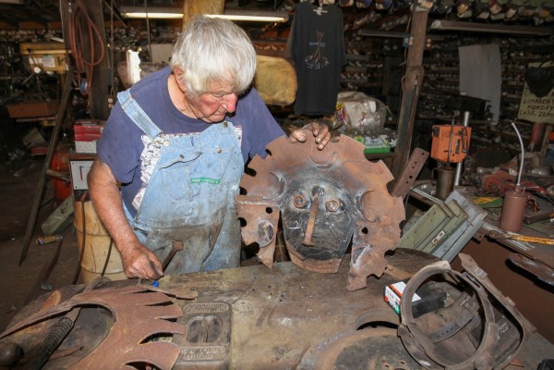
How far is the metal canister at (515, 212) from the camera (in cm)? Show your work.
Endpoints: (518, 187), (508, 231)
True size ≈ 30.4 cm
Size in the image = sqrt((518 - 508)^2 + (231 - 187)^2) = 45 px
Focal length ≈ 360 px
Depth = focal length * true size / size in the image = 360 * 30.4 / 45 = 243.2 cm
